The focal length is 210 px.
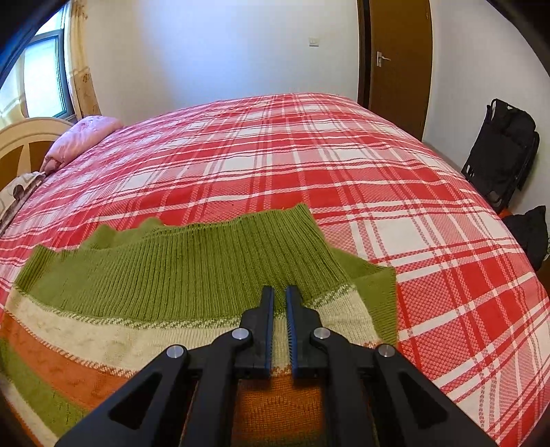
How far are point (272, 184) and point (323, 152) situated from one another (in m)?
0.110

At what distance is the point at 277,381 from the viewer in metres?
0.082

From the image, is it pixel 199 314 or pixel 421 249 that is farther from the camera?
pixel 421 249

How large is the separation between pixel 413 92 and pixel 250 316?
7.997 feet

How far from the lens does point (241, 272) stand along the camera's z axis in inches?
5.17

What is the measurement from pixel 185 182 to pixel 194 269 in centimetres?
14.9

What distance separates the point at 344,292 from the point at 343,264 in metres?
0.023

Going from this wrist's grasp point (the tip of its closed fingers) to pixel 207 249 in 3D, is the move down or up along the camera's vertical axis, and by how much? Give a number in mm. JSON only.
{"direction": "up", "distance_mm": 28}

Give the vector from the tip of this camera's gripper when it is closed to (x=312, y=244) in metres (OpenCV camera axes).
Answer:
(0.023, -0.031, 0.011)

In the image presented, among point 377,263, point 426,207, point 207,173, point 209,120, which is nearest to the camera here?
point 377,263

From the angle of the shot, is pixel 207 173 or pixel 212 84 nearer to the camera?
pixel 207 173

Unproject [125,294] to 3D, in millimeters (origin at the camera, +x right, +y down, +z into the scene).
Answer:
(-109, 42, 120)

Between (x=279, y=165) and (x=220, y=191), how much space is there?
0.273 ft

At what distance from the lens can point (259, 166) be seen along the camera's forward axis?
0.844 feet

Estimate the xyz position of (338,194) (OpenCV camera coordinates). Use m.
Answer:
(0.061, -0.042, 0.201)

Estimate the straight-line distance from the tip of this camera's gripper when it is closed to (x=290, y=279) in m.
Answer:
0.015

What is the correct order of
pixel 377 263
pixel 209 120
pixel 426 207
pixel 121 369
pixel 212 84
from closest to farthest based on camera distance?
pixel 121 369
pixel 377 263
pixel 426 207
pixel 209 120
pixel 212 84

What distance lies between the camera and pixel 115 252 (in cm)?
15.1

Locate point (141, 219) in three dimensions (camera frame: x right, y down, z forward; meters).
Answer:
(-0.147, -0.018, 0.194)

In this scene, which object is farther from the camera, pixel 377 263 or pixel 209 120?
pixel 209 120

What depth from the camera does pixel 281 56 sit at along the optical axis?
133.8cm

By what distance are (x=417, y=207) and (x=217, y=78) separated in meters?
1.975

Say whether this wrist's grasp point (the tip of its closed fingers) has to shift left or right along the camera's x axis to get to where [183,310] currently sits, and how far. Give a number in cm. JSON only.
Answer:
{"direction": "left", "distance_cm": 5.8}

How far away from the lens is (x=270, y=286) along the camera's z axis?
112mm

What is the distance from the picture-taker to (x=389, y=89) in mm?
1425

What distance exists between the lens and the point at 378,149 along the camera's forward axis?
0.283 meters

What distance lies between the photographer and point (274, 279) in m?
0.124
